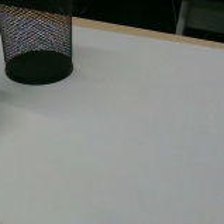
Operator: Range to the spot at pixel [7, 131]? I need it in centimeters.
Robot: 26.9cm.
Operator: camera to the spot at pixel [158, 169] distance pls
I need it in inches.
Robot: 9.6in.
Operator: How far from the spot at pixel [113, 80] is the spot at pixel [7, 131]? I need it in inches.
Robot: 5.6in.
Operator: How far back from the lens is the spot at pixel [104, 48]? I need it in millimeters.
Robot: 437mm.
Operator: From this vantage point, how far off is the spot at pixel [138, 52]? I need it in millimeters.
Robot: 430mm.
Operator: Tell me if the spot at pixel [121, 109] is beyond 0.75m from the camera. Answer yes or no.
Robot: No.
